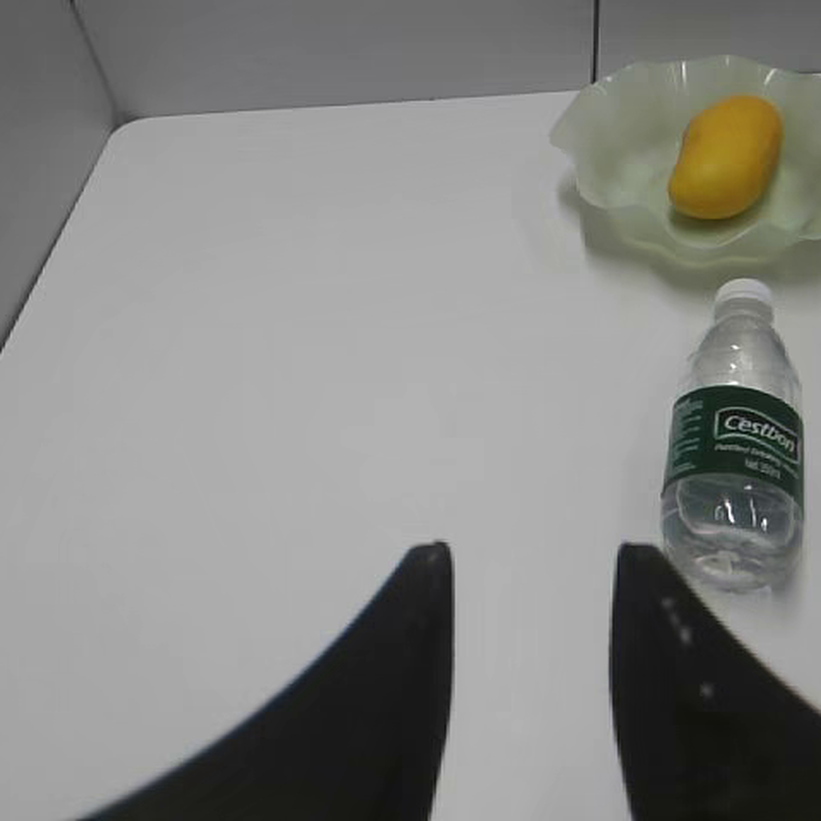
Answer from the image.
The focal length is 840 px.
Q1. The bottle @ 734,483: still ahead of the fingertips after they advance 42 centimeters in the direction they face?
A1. no

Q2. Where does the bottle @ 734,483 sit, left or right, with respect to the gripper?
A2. Right, judging by the image.

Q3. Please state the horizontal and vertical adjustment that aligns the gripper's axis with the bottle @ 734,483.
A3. Move the gripper 8.8 centimeters to the right and 8.8 centimeters down.

